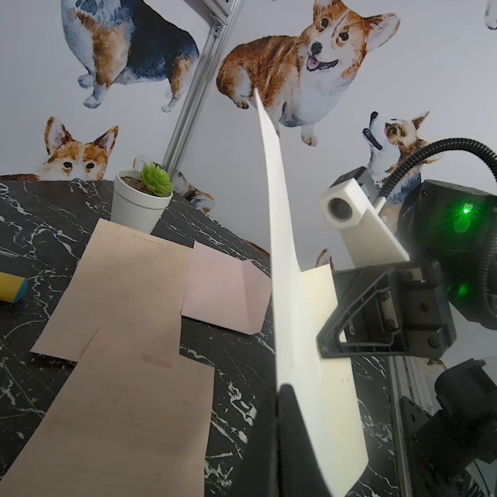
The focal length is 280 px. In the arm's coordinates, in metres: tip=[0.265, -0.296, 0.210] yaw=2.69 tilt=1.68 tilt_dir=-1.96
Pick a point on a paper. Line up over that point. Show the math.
Paper: at (228, 288)
Where the gripper would land: (280, 399)
Gap right in the image ≈ -0.003 m
Gap up in the image ≈ 0.380 m
Image right, in the arm's axes = (cos(yaw), sin(yaw)) = (cos(2.69), sin(2.69)) = (-0.900, 0.436)
Image up, in the arm's axes = (-sin(yaw), cos(yaw)) = (-0.436, -0.900)
Move = gap right · image right + gap up · image up = -0.003 · (-0.900, 0.436) + 0.380 · (-0.436, -0.900) = (-0.163, -0.343) m
Target = tip + move = (0.265, -0.296) + (-0.163, -0.343) = (0.102, -0.639) m
Length of the move = √((-0.163)² + (-0.343)²) = 0.380 m
Lined up to begin with (within 0.02 m)? 0.380 ≥ 0.02, so no
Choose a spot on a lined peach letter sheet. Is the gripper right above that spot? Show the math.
Lined peach letter sheet: at (121, 435)
Where the gripper would land: (280, 399)
Gap right in the image ≈ -0.048 m
Gap up in the image ≈ 0.102 m (as if seen from straight overhead; perspective puts the point's pixel below the landing spot)
Image right, in the arm's axes = (cos(yaw), sin(yaw)) = (cos(2.69), sin(2.69)) = (-0.900, 0.436)
Image up, in the arm's axes = (-sin(yaw), cos(yaw)) = (-0.436, -0.900)
Move = gap right · image right + gap up · image up = -0.048 · (-0.900, 0.436) + 0.102 · (-0.436, -0.900) = (-0.001, -0.113) m
Target = tip + move = (0.265, -0.296) + (-0.001, -0.113) = (0.264, -0.409) m
Length of the move = √((-0.001)² + (-0.113)²) = 0.113 m
Lined up (within 0.02 m)? 0.113 ≥ 0.02, so no
